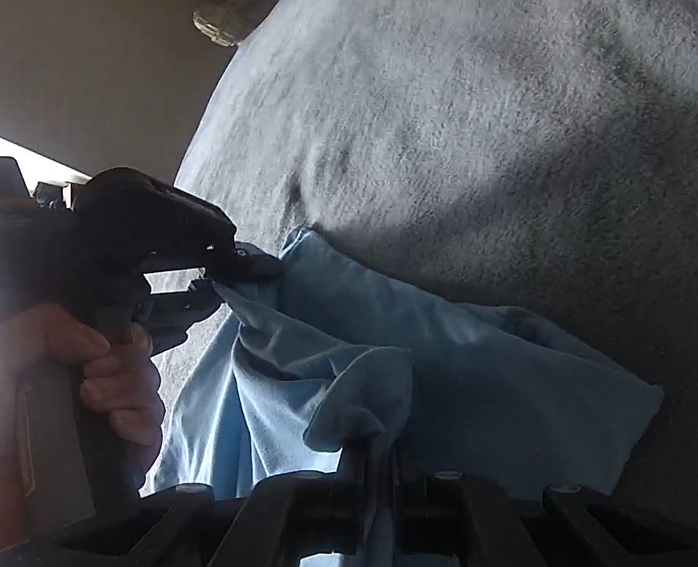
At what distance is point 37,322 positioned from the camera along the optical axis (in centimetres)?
18.0

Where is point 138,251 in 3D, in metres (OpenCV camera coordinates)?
(-0.087, -0.014, 0.211)

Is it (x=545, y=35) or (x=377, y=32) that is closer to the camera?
(x=545, y=35)

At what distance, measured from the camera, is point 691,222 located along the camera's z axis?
13.7 centimetres

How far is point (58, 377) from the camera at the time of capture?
18.3cm

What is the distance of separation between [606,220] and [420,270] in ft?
0.303

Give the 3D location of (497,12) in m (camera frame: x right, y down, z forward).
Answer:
(0.079, -0.151, 0.263)

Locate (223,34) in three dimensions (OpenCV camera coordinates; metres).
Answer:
(-0.297, -0.581, 1.141)

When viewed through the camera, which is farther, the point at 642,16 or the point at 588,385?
the point at 642,16

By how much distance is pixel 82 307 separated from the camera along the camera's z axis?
0.197 meters

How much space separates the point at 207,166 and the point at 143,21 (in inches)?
46.95

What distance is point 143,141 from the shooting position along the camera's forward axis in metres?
1.635

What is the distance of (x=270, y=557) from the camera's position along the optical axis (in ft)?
0.215

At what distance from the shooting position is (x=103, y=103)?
1.565m

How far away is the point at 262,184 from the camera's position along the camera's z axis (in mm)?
486

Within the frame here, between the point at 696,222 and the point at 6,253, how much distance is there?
0.234m

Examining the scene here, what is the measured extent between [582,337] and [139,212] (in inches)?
6.74

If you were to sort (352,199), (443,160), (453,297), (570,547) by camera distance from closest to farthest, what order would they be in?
(570,547) < (453,297) < (443,160) < (352,199)

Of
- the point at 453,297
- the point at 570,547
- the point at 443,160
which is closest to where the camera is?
the point at 570,547

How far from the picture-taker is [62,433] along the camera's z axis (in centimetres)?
17.2

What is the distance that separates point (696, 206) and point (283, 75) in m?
0.555

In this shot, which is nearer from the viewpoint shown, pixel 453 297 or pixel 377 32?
pixel 453 297

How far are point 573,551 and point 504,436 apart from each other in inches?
2.67
